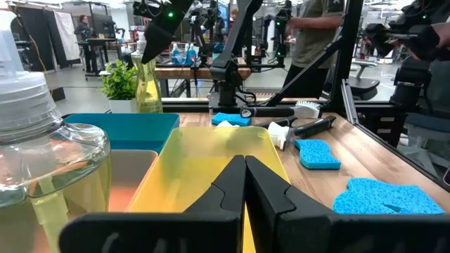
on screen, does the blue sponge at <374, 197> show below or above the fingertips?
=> Below
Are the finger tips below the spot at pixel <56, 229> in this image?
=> No
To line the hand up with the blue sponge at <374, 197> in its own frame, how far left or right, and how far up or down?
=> Right 22.0 cm / down 16.6 cm
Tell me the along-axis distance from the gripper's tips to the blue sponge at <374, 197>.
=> 19.9 cm
